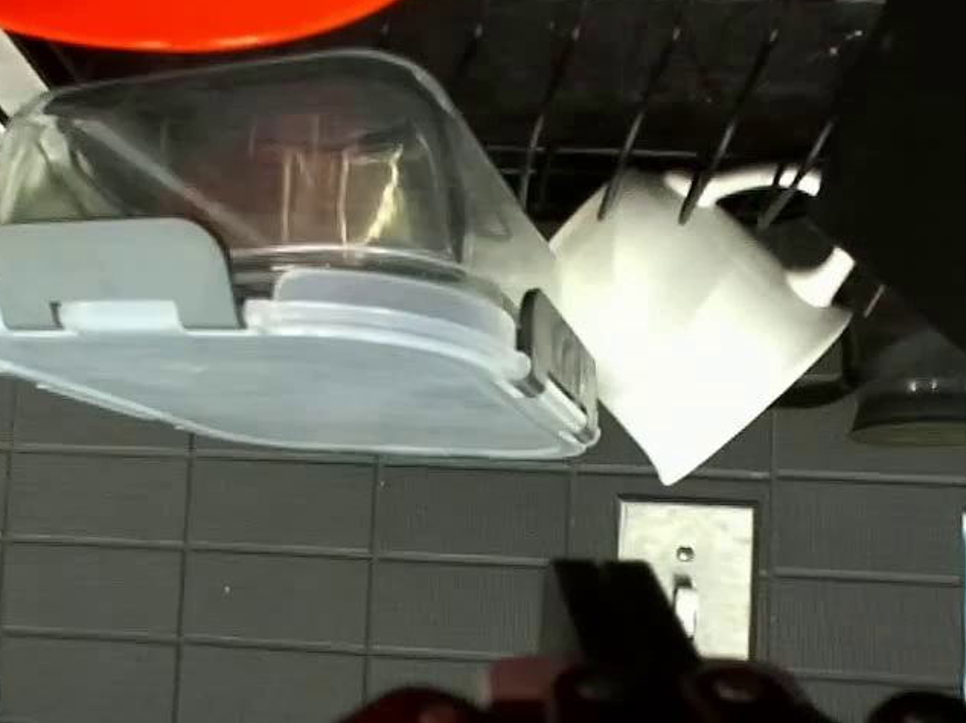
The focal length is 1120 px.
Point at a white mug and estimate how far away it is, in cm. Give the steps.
Pixel: (704, 323)
Opposite edges: (616, 196), (778, 396)
Apparent span = sqrt((778 - 616)^2 + (396 - 196)^2) = 257 px
Actual span ≈ 9.1 cm
Distance = focal length * actual span / apparent span = 1120 * 9.1 / 257 = 39.7 cm
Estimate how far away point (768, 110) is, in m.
0.359
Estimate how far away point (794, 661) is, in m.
0.540
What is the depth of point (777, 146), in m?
0.383
